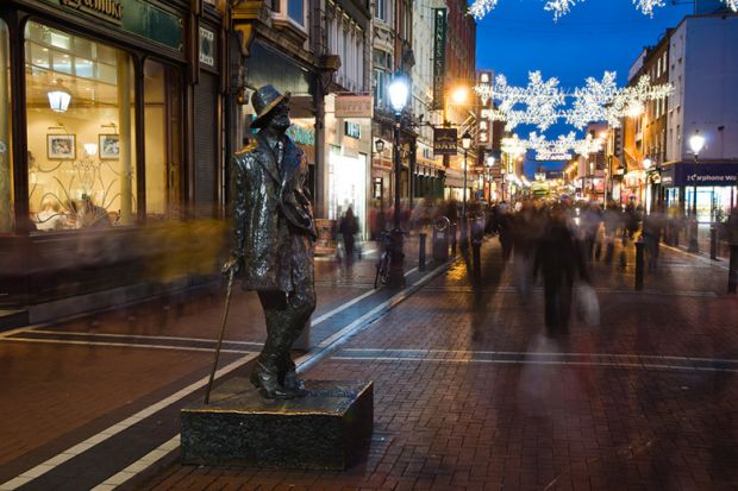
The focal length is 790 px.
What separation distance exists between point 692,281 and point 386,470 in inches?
567

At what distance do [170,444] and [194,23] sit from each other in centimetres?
1209

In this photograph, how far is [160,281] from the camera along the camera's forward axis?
14609 mm

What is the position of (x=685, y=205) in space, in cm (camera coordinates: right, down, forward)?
(1909, -245, 4747)

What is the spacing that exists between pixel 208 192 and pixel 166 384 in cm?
1043

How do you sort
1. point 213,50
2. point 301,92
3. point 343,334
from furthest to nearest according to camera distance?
1. point 301,92
2. point 213,50
3. point 343,334

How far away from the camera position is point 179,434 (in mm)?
5953

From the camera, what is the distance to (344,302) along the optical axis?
1382 cm

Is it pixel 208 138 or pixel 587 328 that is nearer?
pixel 587 328

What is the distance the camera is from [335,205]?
94.8 feet

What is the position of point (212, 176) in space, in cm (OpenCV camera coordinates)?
(-354, -156, 1775)

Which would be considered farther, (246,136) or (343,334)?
(246,136)

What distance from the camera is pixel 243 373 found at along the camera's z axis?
8.09 m

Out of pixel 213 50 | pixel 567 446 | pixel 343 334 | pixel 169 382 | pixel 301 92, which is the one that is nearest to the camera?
pixel 567 446

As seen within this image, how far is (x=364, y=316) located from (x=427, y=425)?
19.3ft

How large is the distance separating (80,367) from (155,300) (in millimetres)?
5571

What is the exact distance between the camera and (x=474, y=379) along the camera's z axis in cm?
789

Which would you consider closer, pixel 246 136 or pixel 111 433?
pixel 111 433

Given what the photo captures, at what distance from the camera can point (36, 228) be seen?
38.5 ft

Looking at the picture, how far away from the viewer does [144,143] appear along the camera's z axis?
596 inches

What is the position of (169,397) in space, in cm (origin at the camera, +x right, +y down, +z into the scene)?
(-179, 137, 705)

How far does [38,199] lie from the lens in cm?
1191

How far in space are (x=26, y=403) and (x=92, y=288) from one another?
19.6 ft
